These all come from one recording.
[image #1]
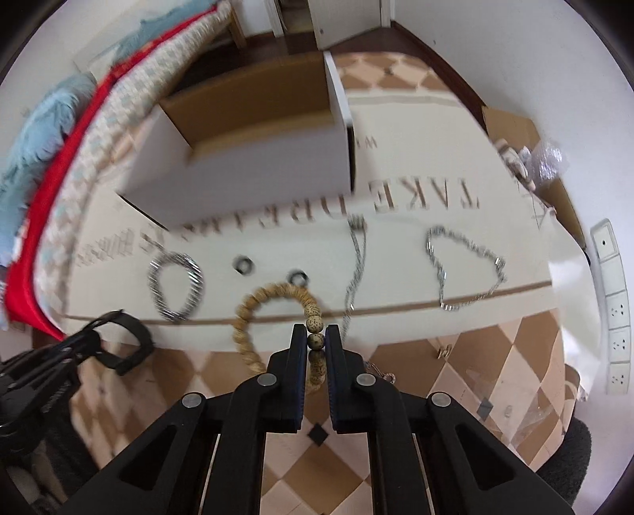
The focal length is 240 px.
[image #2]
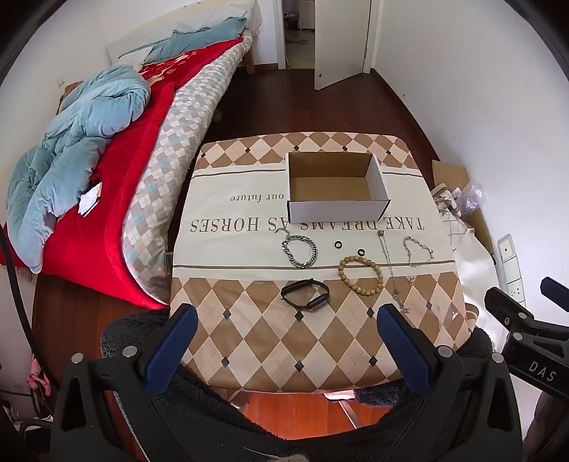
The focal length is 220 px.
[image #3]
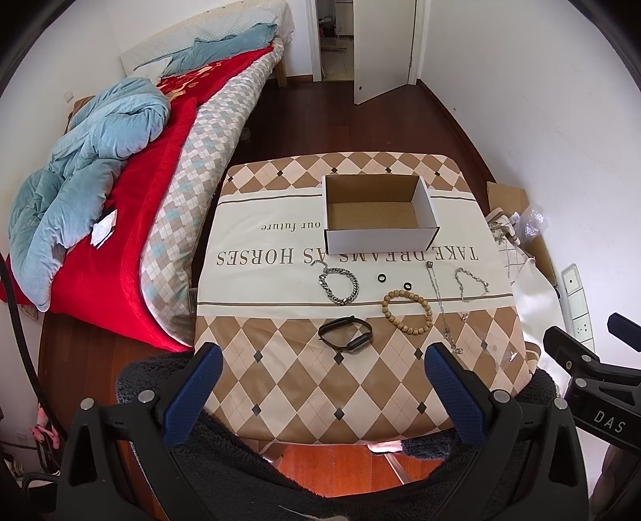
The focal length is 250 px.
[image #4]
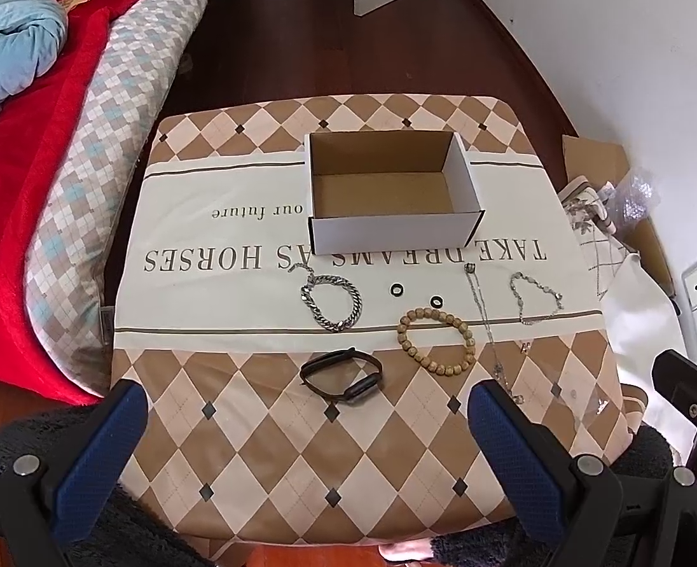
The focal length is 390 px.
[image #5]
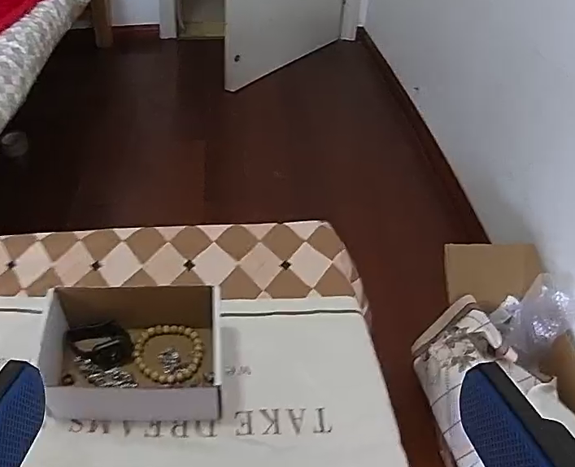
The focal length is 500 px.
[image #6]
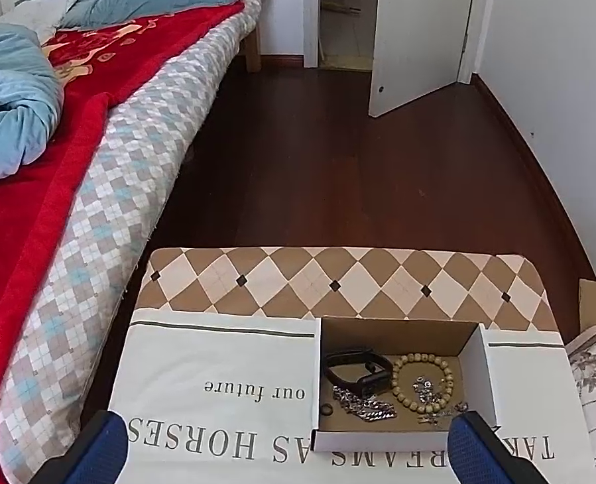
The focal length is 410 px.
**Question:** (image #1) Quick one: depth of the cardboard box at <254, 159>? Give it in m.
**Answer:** 0.138 m

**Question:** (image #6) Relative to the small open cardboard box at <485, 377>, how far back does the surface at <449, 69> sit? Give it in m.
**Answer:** 1.587 m

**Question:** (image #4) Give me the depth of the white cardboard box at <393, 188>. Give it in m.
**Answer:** 0.474 m

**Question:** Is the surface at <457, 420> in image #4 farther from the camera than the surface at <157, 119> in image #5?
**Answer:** No

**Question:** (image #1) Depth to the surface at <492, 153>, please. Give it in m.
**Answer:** 0.183 m

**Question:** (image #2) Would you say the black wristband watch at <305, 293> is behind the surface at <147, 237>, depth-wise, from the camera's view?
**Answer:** No

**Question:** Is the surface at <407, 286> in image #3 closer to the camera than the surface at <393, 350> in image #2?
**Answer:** No

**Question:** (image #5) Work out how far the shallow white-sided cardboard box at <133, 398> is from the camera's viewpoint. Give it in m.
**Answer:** 0.428 m

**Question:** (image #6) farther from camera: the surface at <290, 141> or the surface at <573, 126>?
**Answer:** The surface at <290, 141>

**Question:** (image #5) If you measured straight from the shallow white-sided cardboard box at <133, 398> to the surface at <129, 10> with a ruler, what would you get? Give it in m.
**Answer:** 2.142 m

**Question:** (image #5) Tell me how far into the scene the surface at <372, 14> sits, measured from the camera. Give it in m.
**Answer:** 2.140 m

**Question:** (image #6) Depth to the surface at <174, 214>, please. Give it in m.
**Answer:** 1.288 m

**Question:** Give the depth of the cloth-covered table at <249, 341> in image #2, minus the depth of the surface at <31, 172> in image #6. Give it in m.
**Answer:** -0.307 m

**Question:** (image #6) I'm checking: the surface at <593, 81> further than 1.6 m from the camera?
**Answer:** No

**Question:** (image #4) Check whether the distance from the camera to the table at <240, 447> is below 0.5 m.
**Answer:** Yes

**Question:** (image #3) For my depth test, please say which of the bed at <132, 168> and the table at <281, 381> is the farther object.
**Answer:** The bed

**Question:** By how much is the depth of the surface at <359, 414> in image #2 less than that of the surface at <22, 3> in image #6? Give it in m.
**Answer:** 0.997 m

